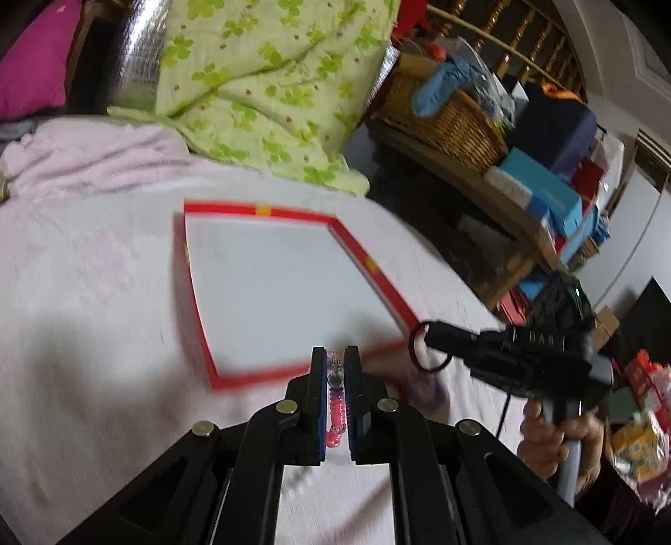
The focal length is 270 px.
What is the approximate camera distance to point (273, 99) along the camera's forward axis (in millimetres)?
702

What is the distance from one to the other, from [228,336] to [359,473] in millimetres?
169

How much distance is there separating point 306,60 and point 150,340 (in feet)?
3.070

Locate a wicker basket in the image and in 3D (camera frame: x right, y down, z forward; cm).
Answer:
(445,117), at (32.9, -46.9, 66.1)

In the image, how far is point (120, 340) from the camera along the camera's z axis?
0.169 m

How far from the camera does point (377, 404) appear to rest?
0.262ft

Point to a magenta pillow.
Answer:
[31,56]

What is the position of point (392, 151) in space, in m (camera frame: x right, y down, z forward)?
(0.261, -0.558, 1.123)

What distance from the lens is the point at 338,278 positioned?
37.4 cm

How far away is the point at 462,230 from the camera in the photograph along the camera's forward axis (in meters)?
0.950

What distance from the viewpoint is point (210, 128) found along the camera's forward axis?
619 millimetres

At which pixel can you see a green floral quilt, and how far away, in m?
(270, 74), 0.686 m

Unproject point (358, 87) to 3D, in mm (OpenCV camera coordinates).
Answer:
(87, -690, 823)

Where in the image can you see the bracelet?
(423, 353)

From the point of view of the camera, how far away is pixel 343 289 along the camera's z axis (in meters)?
0.361

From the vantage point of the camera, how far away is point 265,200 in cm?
49.3

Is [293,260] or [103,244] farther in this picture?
[293,260]

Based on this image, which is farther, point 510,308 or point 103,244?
point 510,308

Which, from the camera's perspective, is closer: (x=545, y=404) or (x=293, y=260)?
(x=545, y=404)

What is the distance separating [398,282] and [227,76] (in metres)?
0.759

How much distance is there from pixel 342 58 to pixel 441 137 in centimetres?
46.0
